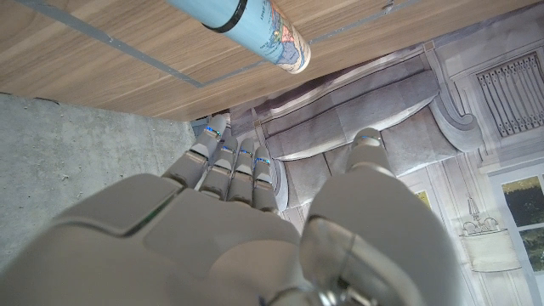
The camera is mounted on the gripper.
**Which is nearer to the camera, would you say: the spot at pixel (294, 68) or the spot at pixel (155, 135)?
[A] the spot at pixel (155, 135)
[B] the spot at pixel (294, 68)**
[B]

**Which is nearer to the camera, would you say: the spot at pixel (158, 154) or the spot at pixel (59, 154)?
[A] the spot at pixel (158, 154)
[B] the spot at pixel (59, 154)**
[B]

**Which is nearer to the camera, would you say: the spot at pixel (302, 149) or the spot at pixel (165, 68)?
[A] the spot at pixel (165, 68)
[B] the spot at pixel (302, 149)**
[A]

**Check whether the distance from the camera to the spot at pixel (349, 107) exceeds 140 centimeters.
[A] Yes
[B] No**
[B]

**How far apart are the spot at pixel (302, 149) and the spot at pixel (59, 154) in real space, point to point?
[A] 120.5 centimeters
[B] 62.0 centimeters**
[B]

